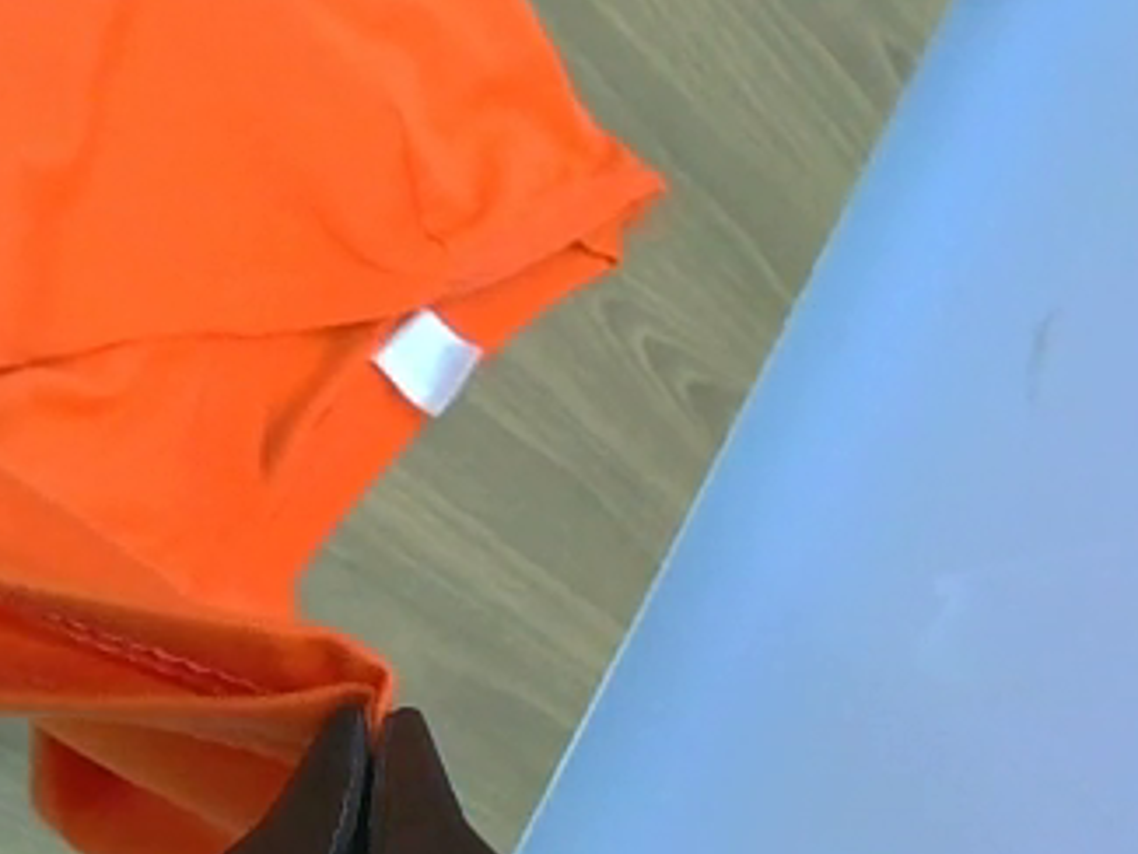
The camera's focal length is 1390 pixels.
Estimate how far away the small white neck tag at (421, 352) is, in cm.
42.6
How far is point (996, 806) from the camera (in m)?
0.44
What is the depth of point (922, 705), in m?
0.47
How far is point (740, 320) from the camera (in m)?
0.52
